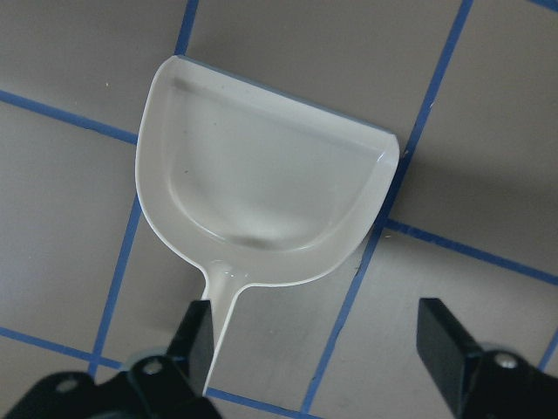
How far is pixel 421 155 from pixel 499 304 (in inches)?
7.32

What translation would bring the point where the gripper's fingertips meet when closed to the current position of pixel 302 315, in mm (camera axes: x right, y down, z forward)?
(5, 75, 276)

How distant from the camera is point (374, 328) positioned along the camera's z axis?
1.445 ft

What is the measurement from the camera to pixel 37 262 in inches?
16.31

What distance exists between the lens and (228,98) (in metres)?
0.38

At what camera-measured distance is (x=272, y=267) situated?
38.8cm

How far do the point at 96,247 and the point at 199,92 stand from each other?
188 millimetres

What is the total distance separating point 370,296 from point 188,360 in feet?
1.14

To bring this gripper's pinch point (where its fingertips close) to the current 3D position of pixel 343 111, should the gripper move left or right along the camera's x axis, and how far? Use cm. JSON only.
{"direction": "right", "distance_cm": 4.4}

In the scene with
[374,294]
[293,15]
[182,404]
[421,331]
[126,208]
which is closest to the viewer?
[182,404]

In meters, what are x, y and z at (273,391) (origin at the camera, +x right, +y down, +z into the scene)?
(-0.014, 0.203, 0.452)

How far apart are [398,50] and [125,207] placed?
11.96 inches

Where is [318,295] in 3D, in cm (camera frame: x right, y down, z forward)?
(3.4, 9.2, 43.1)

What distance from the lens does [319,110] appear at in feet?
1.27

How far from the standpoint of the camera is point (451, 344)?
0.12 metres

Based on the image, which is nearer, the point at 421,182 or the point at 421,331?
the point at 421,331

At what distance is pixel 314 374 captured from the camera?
1.474ft

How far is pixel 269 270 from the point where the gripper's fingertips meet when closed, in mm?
226

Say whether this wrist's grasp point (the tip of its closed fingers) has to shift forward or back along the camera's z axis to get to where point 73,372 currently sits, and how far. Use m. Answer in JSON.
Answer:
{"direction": "back", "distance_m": 0.063}

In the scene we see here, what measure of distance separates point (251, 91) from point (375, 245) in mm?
198

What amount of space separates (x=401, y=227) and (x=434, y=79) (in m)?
0.15

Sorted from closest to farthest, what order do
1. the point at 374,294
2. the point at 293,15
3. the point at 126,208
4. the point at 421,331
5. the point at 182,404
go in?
the point at 182,404 < the point at 421,331 < the point at 293,15 < the point at 126,208 < the point at 374,294

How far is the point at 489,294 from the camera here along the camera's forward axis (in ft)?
1.43

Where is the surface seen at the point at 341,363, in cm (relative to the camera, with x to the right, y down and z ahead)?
(6.0, 17.0, 44.8)

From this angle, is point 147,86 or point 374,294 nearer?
point 147,86

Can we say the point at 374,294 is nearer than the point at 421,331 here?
No

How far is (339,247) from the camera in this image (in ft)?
1.32
